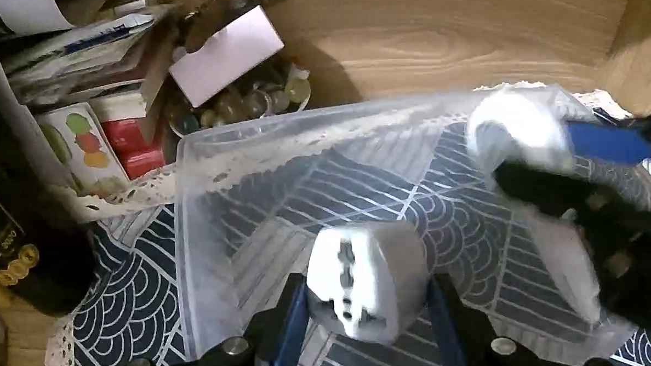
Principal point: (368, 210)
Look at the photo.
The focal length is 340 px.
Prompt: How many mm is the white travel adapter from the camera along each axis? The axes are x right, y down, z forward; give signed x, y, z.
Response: [-1, 26, 94]

